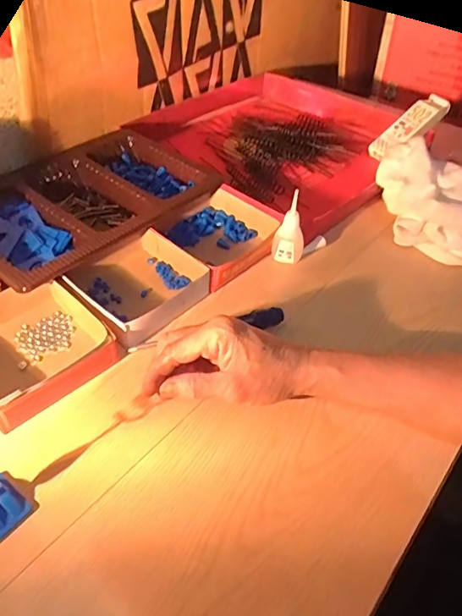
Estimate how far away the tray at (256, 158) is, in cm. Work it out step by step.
Edges: (126, 126), (399, 112)
Real size ~ 42.7 cm
Size in pixels = sqrt((399 - 126)**2 + (126 - 112)**2) = 273 px
Focal length ~ 470 px
Distance = focal length * real size / size in pixels = 470 * 42.7 / 273 = 73.5 cm
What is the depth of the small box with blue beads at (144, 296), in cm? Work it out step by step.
Edges: (96, 315), (183, 249)
Real size ~ 11.6 cm
Size in pixels = sqrt((183 - 96)**2 + (315 - 249)**2) = 109 px
Distance = focal length * real size / size in pixels = 470 * 11.6 / 109 = 50.0 cm
